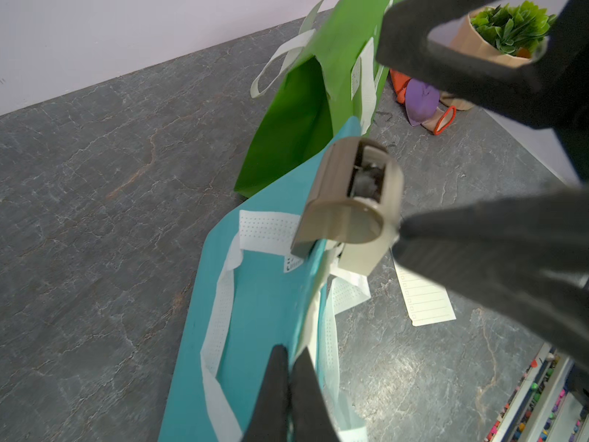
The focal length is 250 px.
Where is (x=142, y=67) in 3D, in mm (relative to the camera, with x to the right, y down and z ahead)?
(-269, -253, 422)

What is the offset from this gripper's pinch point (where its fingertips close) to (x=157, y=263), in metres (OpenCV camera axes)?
(-0.171, 0.002, 0.213)

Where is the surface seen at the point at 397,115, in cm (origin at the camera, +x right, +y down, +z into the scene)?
(20.0, -19.4, 49.5)

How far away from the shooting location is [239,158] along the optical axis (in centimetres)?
38.9

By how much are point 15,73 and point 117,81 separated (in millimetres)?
124

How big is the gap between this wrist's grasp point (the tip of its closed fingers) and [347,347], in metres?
0.256

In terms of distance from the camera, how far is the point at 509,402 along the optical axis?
0.338m

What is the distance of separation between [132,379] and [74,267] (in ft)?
0.471

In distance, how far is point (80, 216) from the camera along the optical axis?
1.019ft

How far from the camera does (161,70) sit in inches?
16.73

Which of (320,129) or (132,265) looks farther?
(132,265)

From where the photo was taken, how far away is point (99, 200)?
12.72 inches

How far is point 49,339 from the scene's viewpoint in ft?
0.851

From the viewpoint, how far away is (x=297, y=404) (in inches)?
2.69

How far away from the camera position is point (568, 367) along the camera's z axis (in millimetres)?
376

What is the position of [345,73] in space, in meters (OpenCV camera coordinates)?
(0.038, -0.103, 0.186)

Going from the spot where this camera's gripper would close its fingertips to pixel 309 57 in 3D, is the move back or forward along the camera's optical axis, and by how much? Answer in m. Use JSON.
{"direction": "forward", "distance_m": 0.072}

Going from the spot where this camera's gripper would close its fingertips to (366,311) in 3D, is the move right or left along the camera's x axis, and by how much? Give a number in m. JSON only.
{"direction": "right", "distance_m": 0.101}

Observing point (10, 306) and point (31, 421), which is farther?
point (10, 306)

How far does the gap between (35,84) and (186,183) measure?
10.67 inches

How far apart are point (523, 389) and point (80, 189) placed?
0.648 metres

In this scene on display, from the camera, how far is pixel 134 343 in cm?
27.4

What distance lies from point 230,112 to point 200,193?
15.5 centimetres

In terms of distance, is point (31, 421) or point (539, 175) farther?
point (539, 175)

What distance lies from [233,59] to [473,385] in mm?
616

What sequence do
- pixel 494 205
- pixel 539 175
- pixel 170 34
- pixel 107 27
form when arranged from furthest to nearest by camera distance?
1. pixel 539 175
2. pixel 170 34
3. pixel 107 27
4. pixel 494 205

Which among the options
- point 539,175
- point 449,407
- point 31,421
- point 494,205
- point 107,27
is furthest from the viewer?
point 539,175
